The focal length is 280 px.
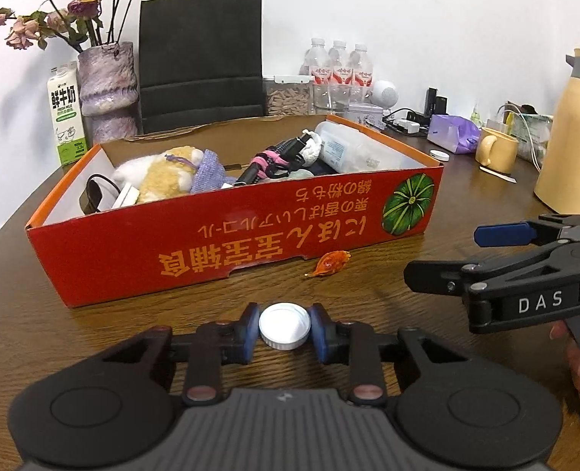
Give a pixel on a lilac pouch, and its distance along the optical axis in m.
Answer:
(208,170), 0.272 m

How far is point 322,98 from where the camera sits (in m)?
0.579

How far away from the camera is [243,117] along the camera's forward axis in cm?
54.5

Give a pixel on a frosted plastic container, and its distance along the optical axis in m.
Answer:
(345, 145), 0.251 m

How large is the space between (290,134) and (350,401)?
14.81 inches

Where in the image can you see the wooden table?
(142, 325)

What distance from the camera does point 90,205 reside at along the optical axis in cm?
21.7

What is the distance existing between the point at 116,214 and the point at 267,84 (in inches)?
19.60

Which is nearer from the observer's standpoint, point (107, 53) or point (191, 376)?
point (191, 376)

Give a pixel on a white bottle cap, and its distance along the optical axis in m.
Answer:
[284, 326], 0.150 m

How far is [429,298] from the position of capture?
0.608 feet

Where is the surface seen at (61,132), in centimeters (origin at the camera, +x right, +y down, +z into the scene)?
(-49.0, -22.4, 43.4)

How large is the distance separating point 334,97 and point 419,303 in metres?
0.543

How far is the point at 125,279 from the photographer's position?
16.4 centimetres

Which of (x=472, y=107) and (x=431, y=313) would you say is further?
(x=472, y=107)

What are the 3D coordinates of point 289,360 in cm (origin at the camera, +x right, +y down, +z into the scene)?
(0.0, 6.9, 14.6)

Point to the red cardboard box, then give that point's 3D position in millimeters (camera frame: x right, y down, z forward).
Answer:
(211, 236), at (-48, 0, 172)

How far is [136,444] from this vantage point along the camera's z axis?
3.7cm

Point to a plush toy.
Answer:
(166, 172)

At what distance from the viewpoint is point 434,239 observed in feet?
0.820

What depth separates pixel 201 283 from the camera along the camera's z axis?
0.635 feet

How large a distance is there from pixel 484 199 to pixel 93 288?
0.462m

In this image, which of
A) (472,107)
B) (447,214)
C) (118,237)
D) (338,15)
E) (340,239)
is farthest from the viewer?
(472,107)
